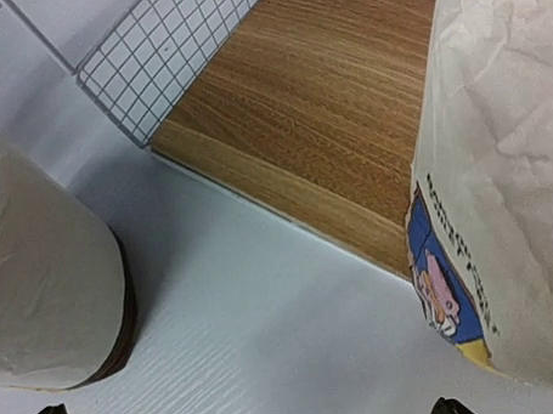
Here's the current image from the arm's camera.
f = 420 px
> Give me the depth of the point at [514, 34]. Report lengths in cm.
7.3 cm
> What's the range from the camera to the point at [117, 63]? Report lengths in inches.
8.0 in
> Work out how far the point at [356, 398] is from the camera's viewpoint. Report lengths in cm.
17.4 cm
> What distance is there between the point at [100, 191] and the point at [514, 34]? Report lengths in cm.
24.6 cm
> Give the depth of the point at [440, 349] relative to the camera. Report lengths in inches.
6.8 in
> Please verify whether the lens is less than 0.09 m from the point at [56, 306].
No
